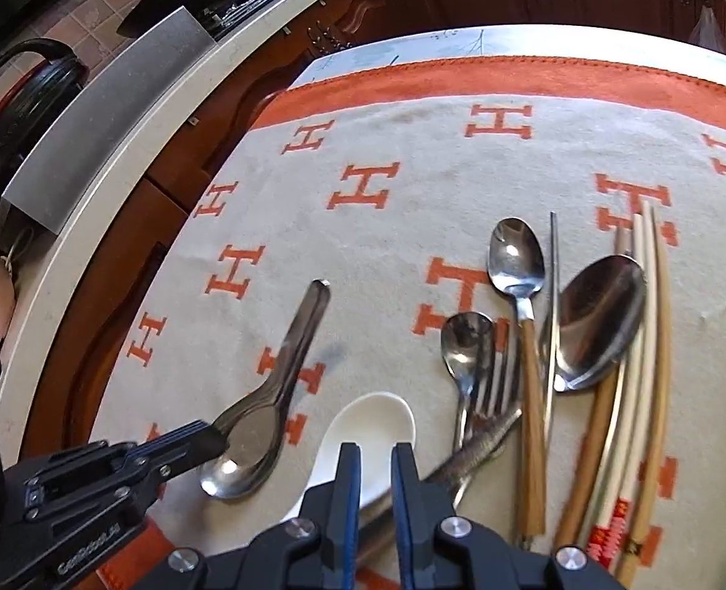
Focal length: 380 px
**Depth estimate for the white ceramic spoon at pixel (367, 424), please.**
6.6 in.

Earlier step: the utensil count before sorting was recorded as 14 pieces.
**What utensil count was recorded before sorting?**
The recorded count before sorting was 14 pieces.

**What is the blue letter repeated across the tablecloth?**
It's an orange H, not blue.

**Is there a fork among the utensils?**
Yes, there is.

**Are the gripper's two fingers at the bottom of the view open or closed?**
The two fingers are open, with a gap between them.

